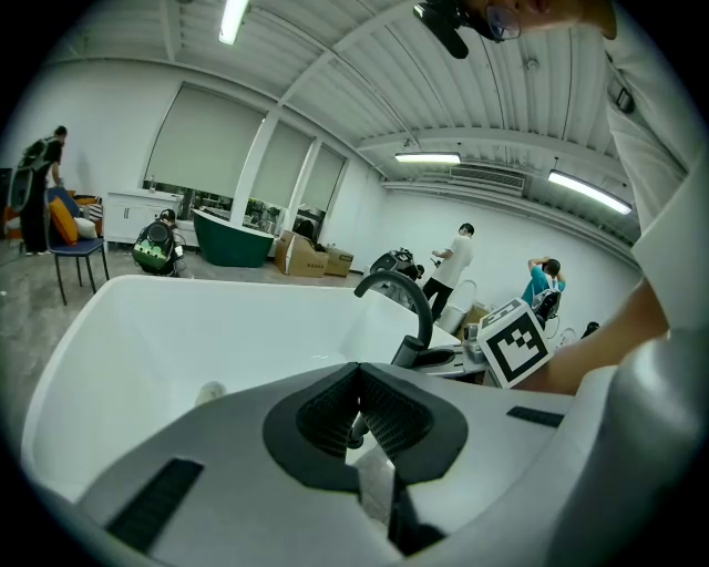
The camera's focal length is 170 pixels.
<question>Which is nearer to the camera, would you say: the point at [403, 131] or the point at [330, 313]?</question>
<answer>point at [330, 313]</answer>
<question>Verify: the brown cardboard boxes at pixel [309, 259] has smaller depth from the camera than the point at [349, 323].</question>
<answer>no</answer>
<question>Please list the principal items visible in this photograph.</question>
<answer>The view includes a white tub, a dark curved faucet, a gripper, a cube with a black-and-white marker, a dark green tub, cardboard boxes, a chair with cushions, a white cabinet and several people.</answer>
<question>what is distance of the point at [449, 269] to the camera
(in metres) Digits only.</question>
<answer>2.0</answer>
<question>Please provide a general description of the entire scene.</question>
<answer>The photograph shows a large white-walled room with a ribbed ceiling, fluorescent lights and windows with lowered shades, viewed from just behind a gripper. A white tub and a dark curved faucet occupy the foreground, with a person close to the camera on the right. Several other people, some wearing backpack-like equipment, are spread around the room among furniture and boxes.</answer>
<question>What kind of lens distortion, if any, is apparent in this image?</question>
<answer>Strong fisheye distortion with dark corners.</answer>
